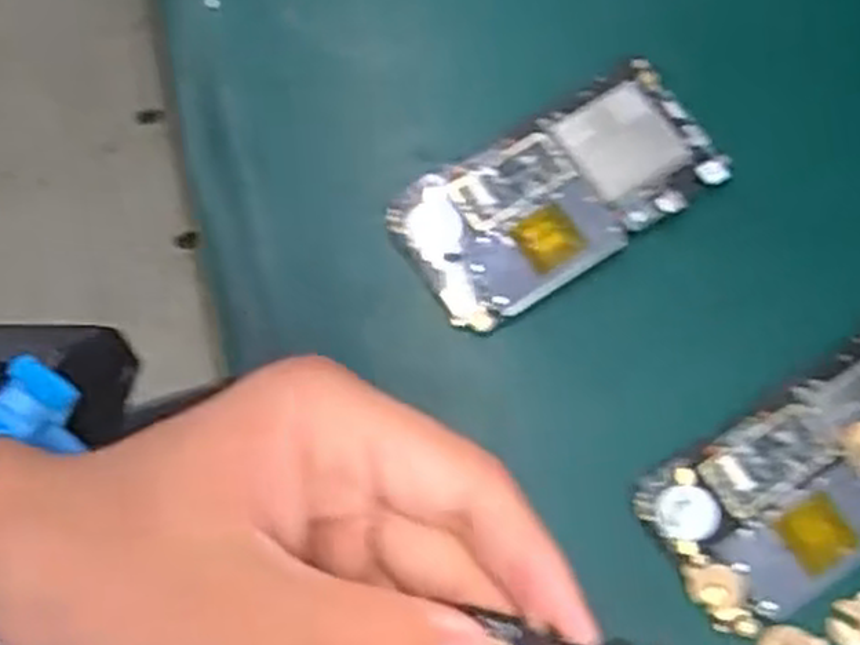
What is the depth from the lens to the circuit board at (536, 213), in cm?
41.3
